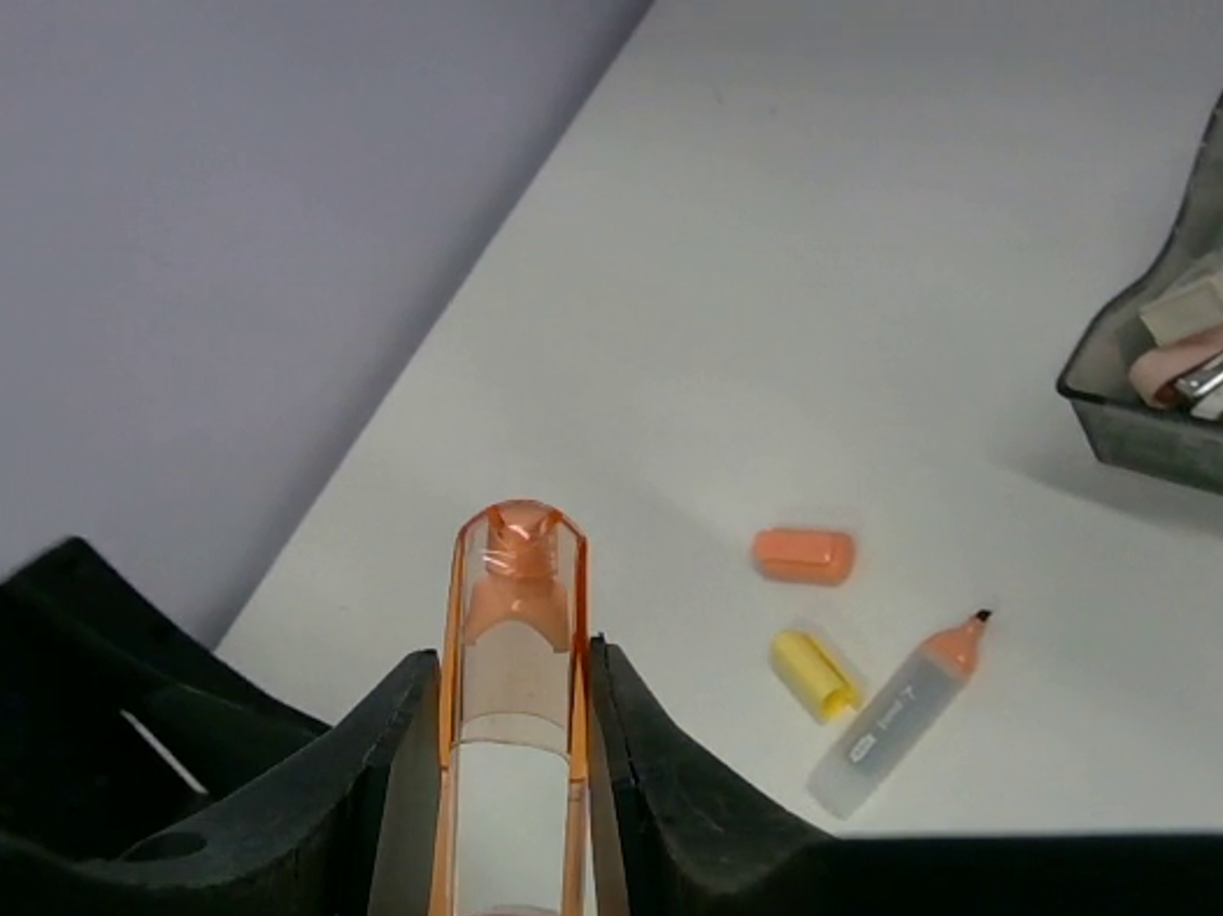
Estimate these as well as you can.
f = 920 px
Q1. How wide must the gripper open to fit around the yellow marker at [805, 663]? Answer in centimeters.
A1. 2.4 centimeters.

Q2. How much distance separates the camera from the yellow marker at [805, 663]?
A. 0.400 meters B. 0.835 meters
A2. A. 0.400 meters

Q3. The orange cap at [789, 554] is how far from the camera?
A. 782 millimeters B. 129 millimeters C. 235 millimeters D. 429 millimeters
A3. D. 429 millimeters

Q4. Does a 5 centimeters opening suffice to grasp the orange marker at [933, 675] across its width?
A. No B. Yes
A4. B. Yes

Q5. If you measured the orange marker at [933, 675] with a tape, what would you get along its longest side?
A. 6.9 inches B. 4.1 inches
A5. B. 4.1 inches

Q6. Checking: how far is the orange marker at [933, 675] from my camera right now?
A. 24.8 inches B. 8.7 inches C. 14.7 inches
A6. C. 14.7 inches

